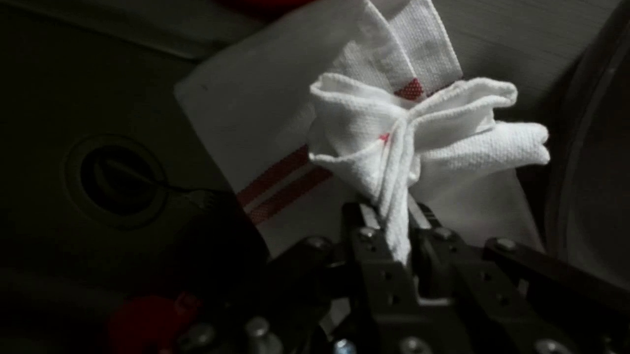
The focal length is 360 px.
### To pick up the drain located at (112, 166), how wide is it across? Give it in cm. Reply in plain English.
Maybe 11.6 centimetres.

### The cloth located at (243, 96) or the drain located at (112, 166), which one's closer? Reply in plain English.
The cloth is in front.

